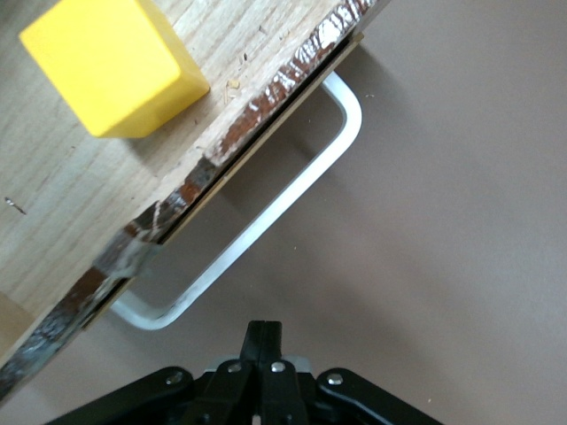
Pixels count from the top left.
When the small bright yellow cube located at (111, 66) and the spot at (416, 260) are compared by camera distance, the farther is the spot at (416, 260).
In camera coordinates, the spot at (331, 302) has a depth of 330 mm.
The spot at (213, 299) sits 336 mm from the camera.
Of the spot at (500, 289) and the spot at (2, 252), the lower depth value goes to the spot at (2, 252).
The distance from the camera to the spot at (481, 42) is 278 mm.
